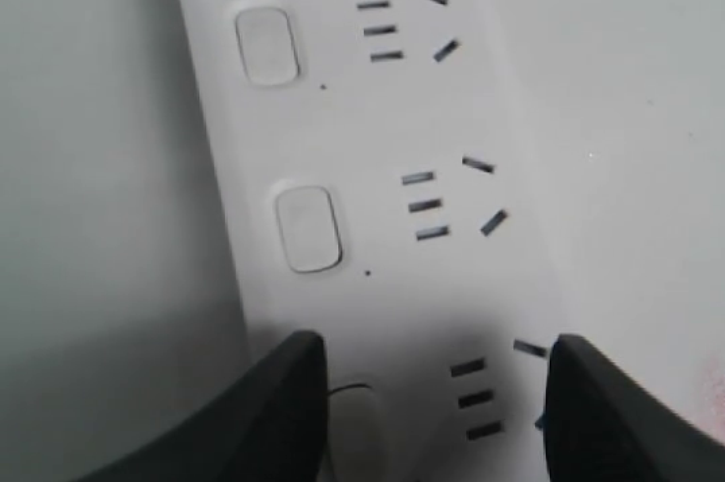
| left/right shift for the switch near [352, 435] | 1.6 cm left. |
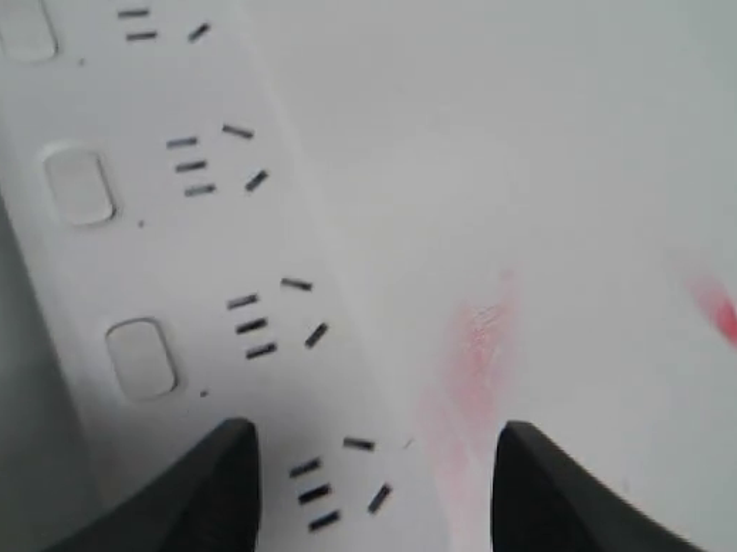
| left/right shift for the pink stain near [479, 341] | 3.5 cm right. |
